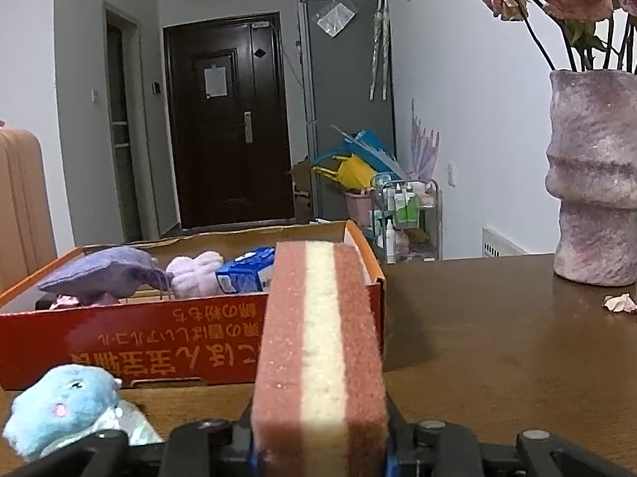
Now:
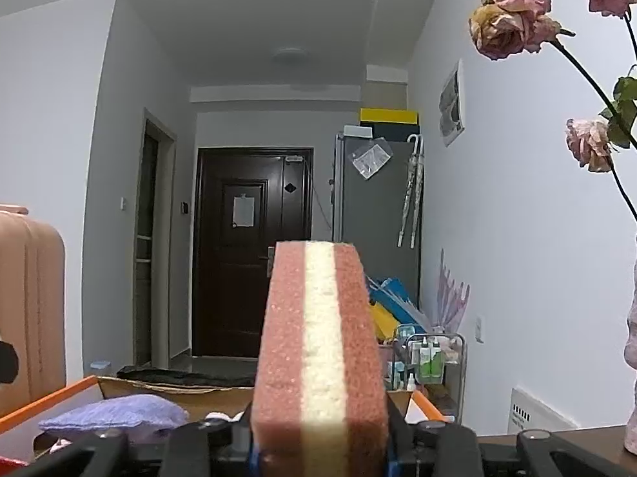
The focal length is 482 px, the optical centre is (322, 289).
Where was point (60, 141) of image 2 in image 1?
[23, 49]
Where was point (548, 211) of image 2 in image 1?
[503, 58]
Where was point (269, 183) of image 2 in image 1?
[238, 51]
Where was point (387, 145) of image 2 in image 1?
[350, 3]
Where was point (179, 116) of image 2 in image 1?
[139, 1]
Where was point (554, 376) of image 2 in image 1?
[518, 215]
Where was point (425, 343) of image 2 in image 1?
[399, 189]
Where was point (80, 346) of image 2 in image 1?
[70, 233]
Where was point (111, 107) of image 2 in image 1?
[69, 6]
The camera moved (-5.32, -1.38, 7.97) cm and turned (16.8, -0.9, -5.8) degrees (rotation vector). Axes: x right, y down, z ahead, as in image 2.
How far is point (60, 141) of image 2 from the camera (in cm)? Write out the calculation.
Same point in image 1: (23, 49)
Lens distortion: too large to triangulate
Depth by eye ≈ 250.0 cm
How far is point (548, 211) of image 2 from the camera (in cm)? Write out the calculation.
Same point in image 1: (503, 58)
Lens distortion: too large to triangulate
Depth by eye ≈ 120.7 cm
